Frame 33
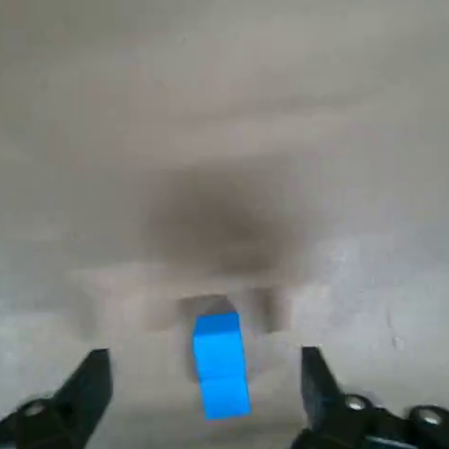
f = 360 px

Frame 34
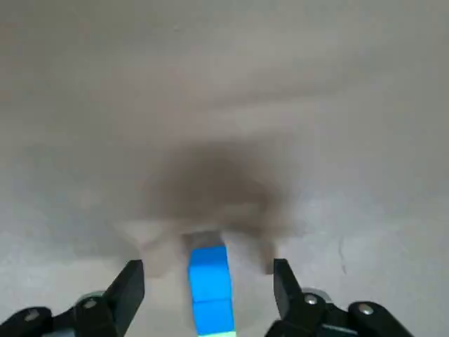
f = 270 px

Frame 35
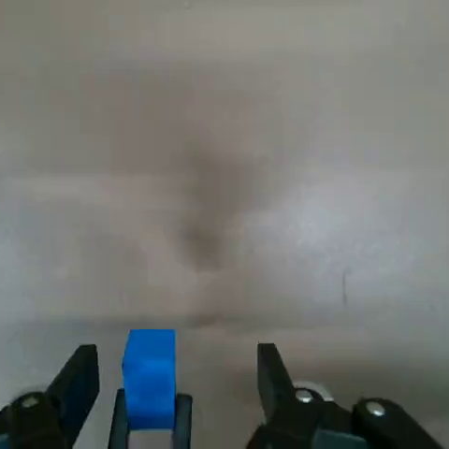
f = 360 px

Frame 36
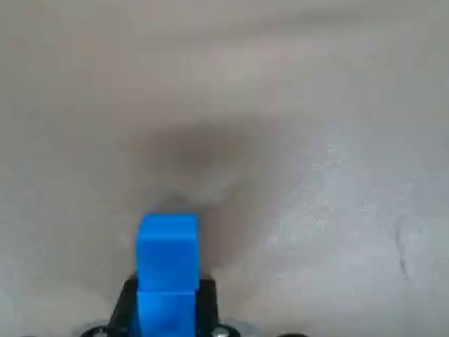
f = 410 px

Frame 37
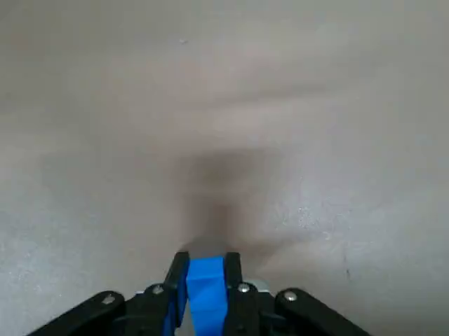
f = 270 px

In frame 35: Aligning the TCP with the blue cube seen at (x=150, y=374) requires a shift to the left.
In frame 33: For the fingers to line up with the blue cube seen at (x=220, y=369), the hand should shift 0.5 cm to the right.
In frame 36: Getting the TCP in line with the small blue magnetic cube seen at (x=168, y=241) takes 0.0 cm to the left and 2.8 cm up.
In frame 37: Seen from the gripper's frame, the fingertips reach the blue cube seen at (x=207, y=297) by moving 0.0 cm to the left, 0.5 cm down and 2.6 cm back.
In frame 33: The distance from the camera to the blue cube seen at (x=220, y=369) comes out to 14.4 cm.
